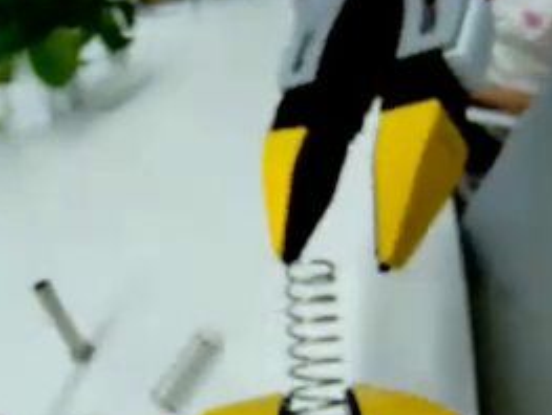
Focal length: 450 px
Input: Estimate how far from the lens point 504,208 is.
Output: Roughly 10.3 inches.
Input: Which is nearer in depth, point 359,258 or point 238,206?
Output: Point 359,258.
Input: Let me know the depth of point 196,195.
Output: Roughly 15.1 inches.
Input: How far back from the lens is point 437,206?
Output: Roughly 5.0 inches.
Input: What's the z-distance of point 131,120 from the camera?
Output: Roughly 22.3 inches.
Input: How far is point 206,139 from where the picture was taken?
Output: Roughly 18.8 inches.
